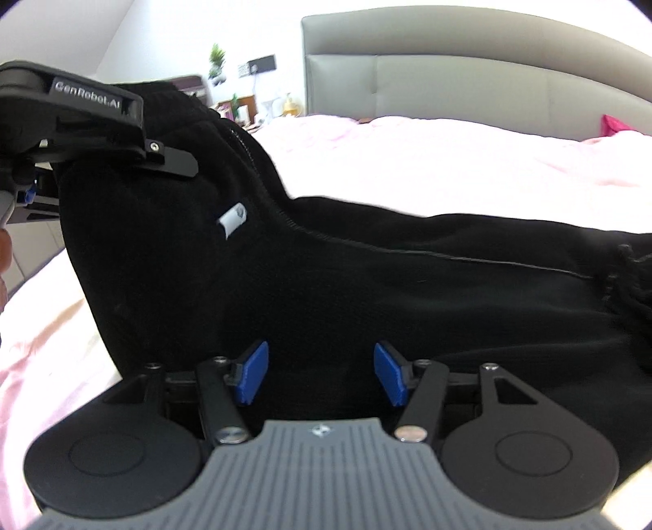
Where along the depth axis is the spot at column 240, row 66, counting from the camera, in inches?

Around 51.6 inches.

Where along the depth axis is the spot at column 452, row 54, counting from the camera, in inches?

Around 31.1 inches.

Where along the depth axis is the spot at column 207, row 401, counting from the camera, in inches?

Around 2.8 inches.

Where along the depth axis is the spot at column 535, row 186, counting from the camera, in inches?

Around 14.7 inches.

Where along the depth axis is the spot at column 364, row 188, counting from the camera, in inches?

Around 16.6 inches.

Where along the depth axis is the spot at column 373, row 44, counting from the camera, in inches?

Around 35.5 inches.

